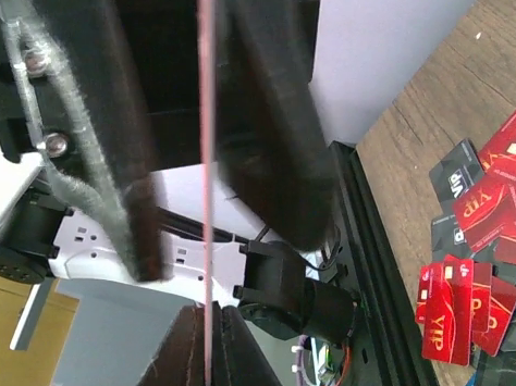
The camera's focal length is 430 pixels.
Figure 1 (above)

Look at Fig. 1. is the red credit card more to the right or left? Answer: Right.
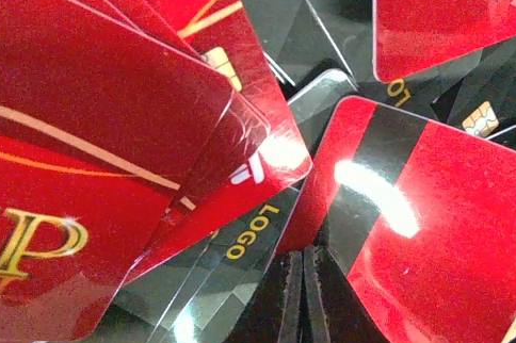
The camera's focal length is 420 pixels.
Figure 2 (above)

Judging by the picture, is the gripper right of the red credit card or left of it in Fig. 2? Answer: Left.
